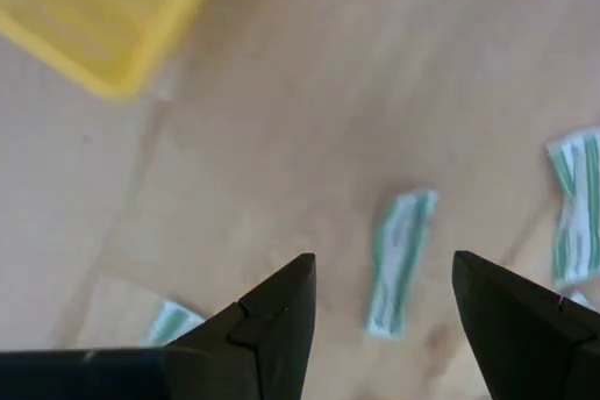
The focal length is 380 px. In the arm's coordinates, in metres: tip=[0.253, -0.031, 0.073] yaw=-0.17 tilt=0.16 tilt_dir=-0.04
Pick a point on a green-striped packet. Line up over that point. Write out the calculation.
Green-striped packet: at (398, 263)
Where the gripper would land: (343, 187)
Offset right in the picture ≈ 0.027 m
Offset up in the picture ≈ -0.041 m
Picture right, in the arm's axes = (cos(yaw), sin(yaw)) = (cos(-0.17), sin(-0.17)) = (0.986, -0.169)
Picture up, in the arm's axes = (-sin(yaw), cos(yaw)) = (0.169, 0.986)
Move = offset right × picture right + offset up × picture up = 0.027 × (0.986, -0.169) + (-0.041) × (0.169, 0.986) = (0.020, -0.045) m
Goal = tip + move = (0.253, -0.031) + (0.020, -0.045) = (0.273, -0.076) m
Distance to move = √(0.020² + (-0.045)²) = 0.049 m
Lined up before moving (within 0.02 m)? 0.049 ≥ 0.02, so no
